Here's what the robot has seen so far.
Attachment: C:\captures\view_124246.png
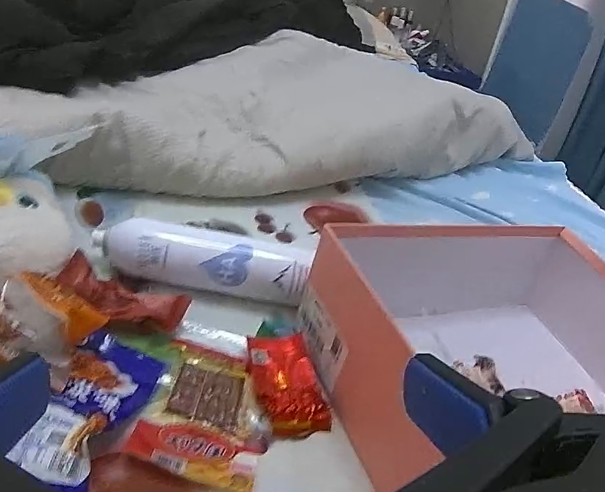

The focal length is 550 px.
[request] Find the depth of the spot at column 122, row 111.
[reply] approximately 606 millimeters
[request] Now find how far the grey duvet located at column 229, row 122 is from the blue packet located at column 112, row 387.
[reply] approximately 437 millimeters
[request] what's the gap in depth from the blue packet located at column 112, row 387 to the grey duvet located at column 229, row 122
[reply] approximately 333 millimeters
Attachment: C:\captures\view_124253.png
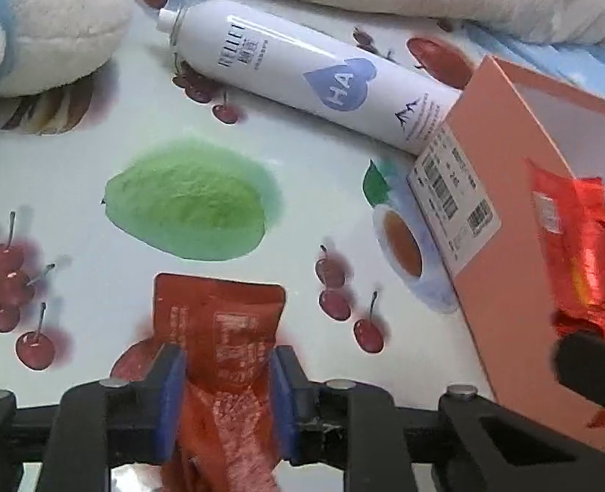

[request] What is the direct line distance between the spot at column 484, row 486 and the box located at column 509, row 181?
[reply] approximately 272 millimeters
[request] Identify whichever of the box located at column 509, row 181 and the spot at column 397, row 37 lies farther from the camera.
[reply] the spot at column 397, row 37
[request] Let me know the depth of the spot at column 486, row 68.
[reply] approximately 331 millimeters
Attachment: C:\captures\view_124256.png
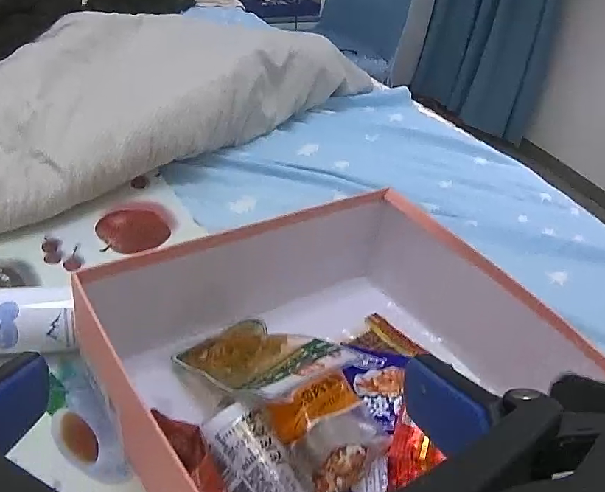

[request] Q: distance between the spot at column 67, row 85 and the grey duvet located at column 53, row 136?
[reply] approximately 124 millimeters
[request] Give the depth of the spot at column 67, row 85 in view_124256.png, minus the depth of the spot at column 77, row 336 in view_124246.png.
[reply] 305 millimeters
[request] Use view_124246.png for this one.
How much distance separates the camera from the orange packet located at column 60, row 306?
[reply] approximately 373 millimeters
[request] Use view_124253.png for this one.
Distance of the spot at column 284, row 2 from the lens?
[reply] approximately 497 millimeters
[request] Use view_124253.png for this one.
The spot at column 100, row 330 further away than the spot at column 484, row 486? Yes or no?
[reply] yes
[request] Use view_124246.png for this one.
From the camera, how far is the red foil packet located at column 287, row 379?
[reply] approximately 462 millimeters
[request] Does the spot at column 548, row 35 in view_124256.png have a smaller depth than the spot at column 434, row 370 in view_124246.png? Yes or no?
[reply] no
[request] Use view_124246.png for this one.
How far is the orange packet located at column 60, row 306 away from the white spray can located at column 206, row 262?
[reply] approximately 165 millimeters
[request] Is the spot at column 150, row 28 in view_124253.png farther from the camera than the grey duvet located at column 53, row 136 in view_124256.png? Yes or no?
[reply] no
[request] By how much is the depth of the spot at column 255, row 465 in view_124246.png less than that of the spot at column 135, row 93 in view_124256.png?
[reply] 307 millimeters
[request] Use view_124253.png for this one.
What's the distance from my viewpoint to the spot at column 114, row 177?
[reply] approximately 300 millimeters
